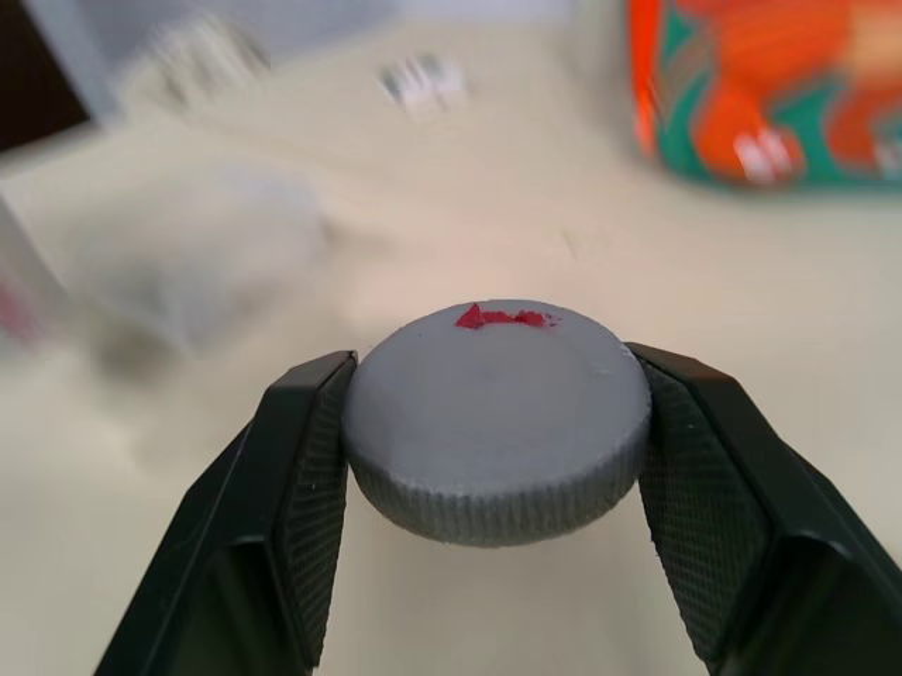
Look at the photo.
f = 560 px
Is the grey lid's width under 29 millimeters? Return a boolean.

false

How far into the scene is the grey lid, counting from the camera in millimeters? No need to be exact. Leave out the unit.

75

